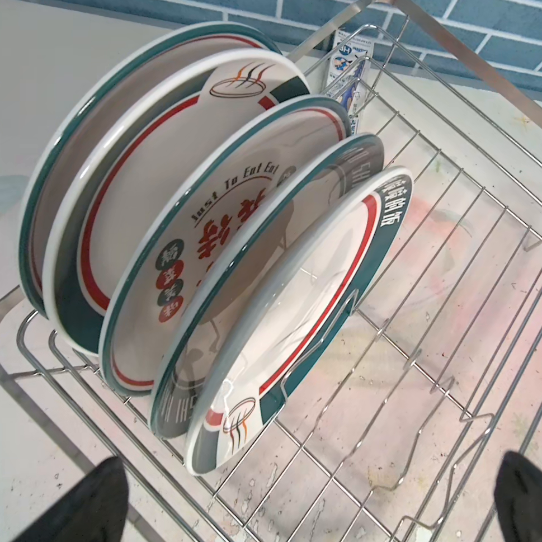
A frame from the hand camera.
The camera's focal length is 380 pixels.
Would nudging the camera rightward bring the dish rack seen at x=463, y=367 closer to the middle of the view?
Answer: yes
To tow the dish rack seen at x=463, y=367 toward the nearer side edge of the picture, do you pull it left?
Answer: no
